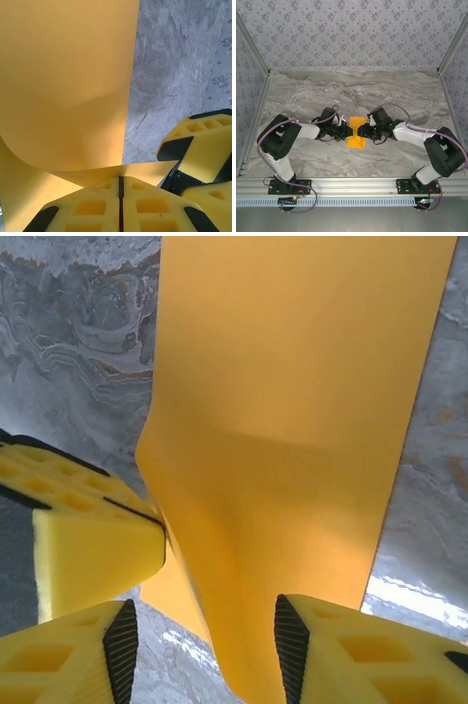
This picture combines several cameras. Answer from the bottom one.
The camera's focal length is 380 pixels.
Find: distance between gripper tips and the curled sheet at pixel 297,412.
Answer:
Straight-line range from the fingertips to the curled sheet at pixel 297,412: 6.6 centimetres.
